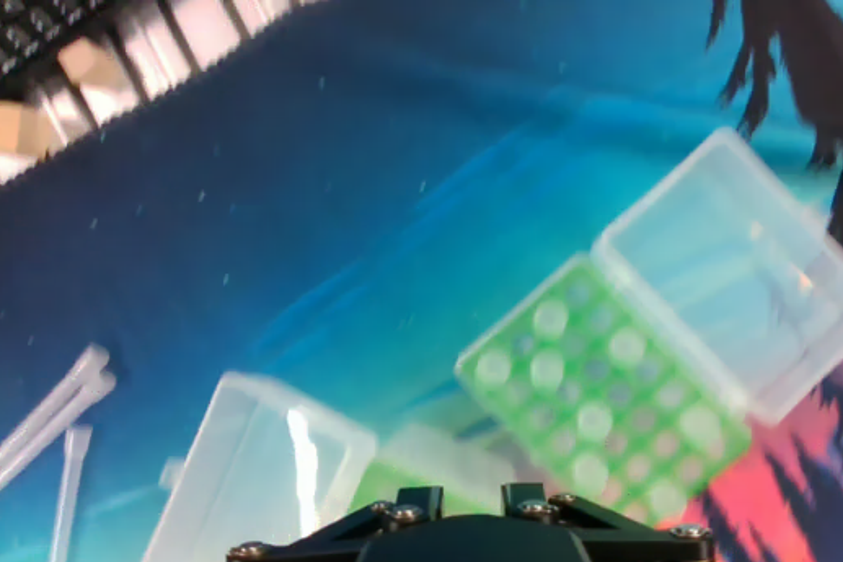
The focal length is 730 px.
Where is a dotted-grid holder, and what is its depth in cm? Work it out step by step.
Pixel: (613, 417)
Edges: (514, 311), (690, 496)
Apparent size = sqrt((690 - 514)^2 + (496 - 311)^2) = 255 px
Physical size ≈ 12.1 cm
Depth = focal length * physical size / apparent size = 730 * 12.1 / 255 = 34.6 cm
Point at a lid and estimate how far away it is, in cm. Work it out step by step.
Pixel: (719, 254)
Edges: (656, 187), (827, 370)
Apparent size = sqrt((827 - 656)^2 + (370 - 187)^2) = 250 px
Physical size ≈ 16.4 cm
Depth = focal length * physical size / apparent size = 730 * 16.4 / 250 = 47.9 cm
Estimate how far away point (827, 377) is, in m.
0.485
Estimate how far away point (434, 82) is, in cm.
48.8
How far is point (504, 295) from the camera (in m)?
0.491
